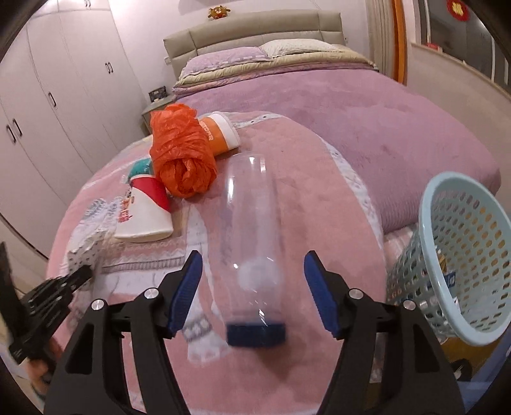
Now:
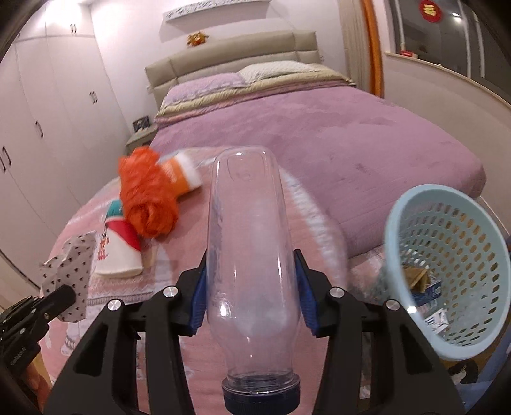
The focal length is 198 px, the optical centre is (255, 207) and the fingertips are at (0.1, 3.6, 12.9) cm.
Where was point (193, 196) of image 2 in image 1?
[228, 157]
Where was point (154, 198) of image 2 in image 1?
[193, 152]
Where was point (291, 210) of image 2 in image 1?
[336, 177]
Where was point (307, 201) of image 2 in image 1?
[350, 170]
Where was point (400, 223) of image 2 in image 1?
[431, 203]
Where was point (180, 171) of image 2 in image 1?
[218, 129]
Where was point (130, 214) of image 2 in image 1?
[162, 169]
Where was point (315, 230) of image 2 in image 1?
[360, 198]
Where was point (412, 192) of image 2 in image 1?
[440, 177]
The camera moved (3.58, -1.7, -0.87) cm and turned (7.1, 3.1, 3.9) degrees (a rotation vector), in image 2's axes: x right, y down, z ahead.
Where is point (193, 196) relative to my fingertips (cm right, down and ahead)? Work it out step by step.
Match in image 1: (228, 157)
Lens distortion: too large to triangulate
Depth by eye ~ 27.8 cm
Right of the camera ~ -9.0 cm
Down from the camera ~ -1.6 cm
From the fingertips = (right, down, depth) - fingertips = (-9.0, -1.6, 27.8) - (0.1, 3.6, 12.9) = (-9.1, -5.2, 14.9) cm
If I closed now, would that point be between the fingertips? no
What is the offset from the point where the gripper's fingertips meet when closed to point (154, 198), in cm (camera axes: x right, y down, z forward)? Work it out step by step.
Match in image 1: (193, 152)
Lens distortion: too large to triangulate
Depth by eye ~ 20.1 cm
Right of the camera ~ -11.3 cm
Down from the camera ~ -1.0 cm
From the fingertips = (right, down, depth) - fingertips = (-11.3, -1.0, 20.1) - (0.1, 3.6, 12.9) = (-11.4, -4.6, 7.2) cm
If I closed now, would that point be between the fingertips? no
